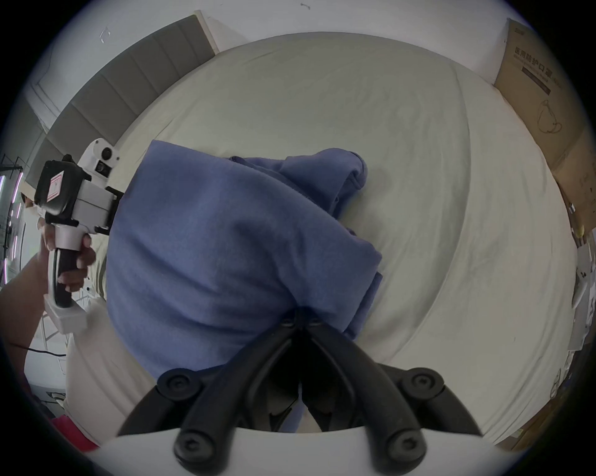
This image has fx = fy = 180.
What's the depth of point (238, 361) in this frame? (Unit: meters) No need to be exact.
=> 0.06 m
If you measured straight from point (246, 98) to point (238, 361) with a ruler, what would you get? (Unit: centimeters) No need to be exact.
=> 30 cm
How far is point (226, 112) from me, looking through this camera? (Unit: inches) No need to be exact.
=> 8 in
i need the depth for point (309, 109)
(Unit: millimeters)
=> 165 mm
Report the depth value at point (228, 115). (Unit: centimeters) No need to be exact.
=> 19 cm
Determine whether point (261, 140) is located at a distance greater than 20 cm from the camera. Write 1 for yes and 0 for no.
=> 0
